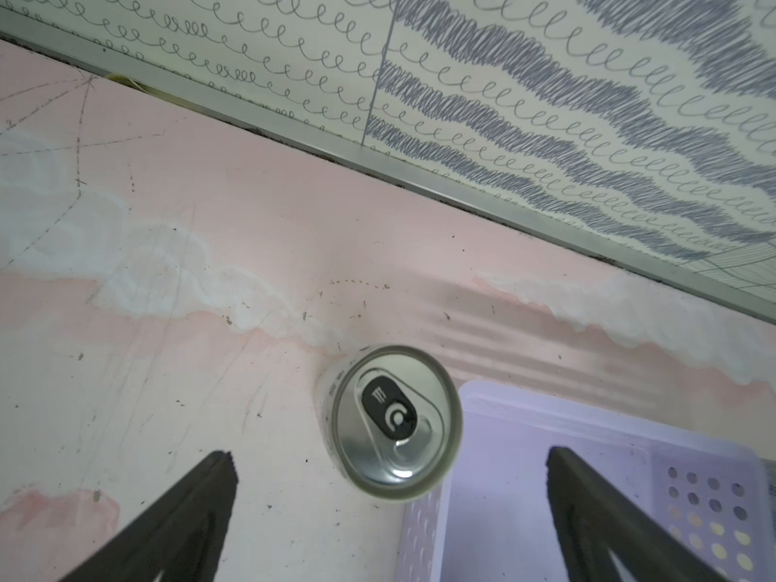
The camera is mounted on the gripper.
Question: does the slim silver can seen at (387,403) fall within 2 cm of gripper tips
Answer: nope

